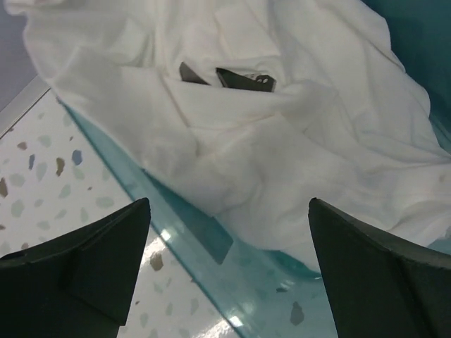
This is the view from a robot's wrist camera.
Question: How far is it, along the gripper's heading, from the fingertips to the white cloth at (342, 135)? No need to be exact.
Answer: 0.08 m

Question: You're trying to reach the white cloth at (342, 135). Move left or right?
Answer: Right

